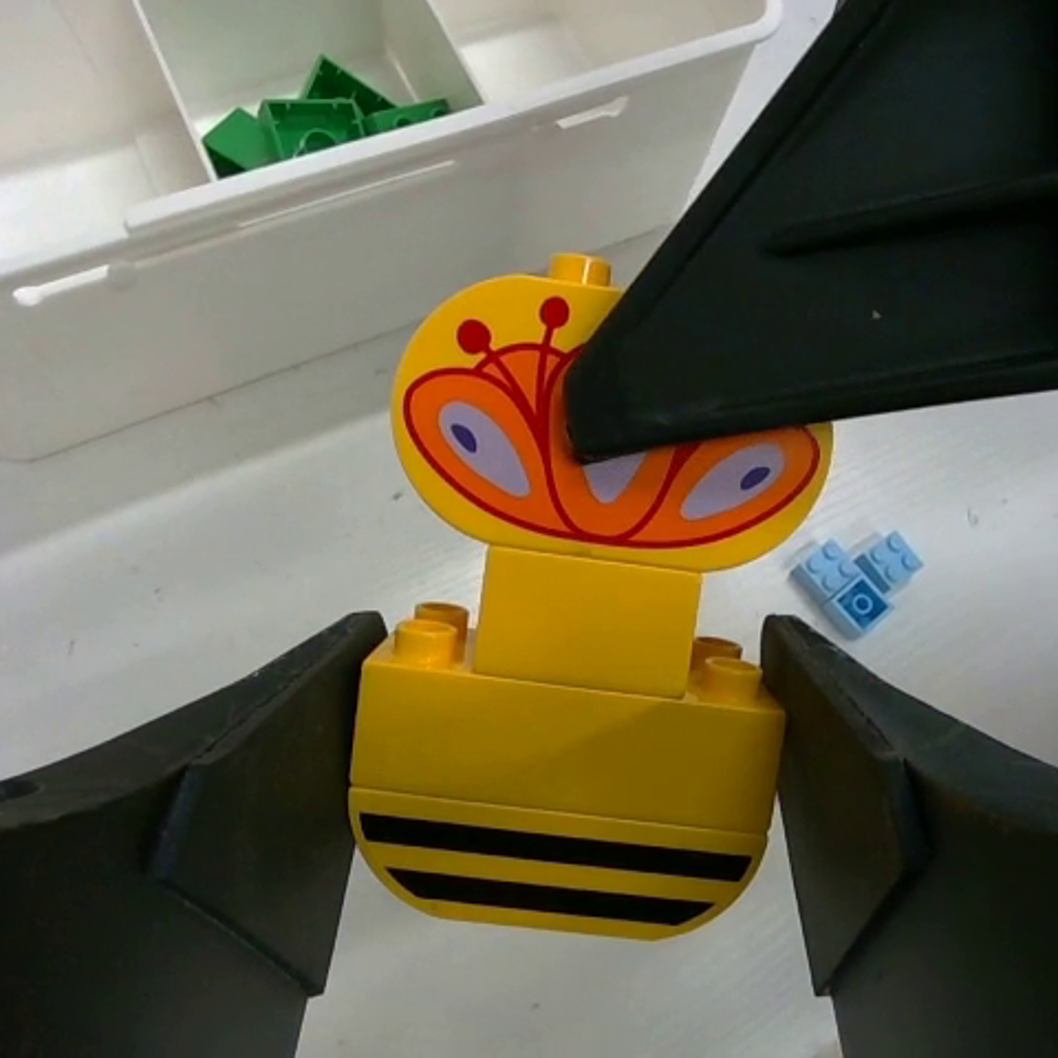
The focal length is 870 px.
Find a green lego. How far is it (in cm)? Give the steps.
Location: (236, 144)
Edge pixels: (210, 157), (264, 131)
Size in pixels = sqrt((264 - 210)^2 + (157 - 131)^2) = 60 px
True size: about 2.0 cm
Depth = focal length * true size / size in pixels = 870 * 2.0 / 60 = 29.0 cm
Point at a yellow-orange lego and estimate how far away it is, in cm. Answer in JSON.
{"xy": [565, 761], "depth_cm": 12.5}
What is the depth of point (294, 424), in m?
0.296
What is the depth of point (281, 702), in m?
0.105
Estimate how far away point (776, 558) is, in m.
0.300
